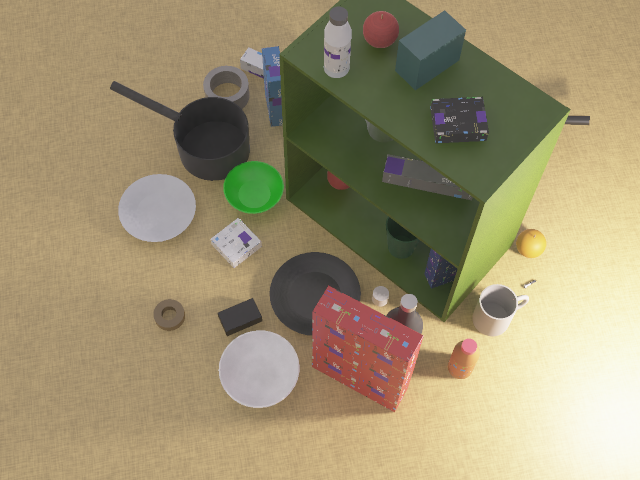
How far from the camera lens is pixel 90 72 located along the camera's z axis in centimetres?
229.1

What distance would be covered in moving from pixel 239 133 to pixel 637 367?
1.032m

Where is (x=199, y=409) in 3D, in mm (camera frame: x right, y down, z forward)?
(-247, 347, 1913)

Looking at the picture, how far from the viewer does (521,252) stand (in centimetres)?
204.6

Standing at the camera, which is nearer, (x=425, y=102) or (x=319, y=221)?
(x=425, y=102)

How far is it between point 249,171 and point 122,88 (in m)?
0.343

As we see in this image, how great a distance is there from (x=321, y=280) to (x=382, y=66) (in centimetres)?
56.4

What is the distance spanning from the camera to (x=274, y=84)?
207.6 cm

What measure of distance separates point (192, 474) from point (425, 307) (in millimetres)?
599

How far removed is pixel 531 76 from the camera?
2297 millimetres

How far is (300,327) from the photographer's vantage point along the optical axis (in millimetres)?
1980

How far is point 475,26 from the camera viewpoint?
236.5 cm

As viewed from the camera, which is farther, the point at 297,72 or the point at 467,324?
the point at 467,324

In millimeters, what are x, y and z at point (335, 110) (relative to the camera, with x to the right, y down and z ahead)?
(32, -266, 1923)

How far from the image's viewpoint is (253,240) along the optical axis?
205.6cm

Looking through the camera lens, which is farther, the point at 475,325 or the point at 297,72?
the point at 475,325

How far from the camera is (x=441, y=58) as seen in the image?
5.265 ft
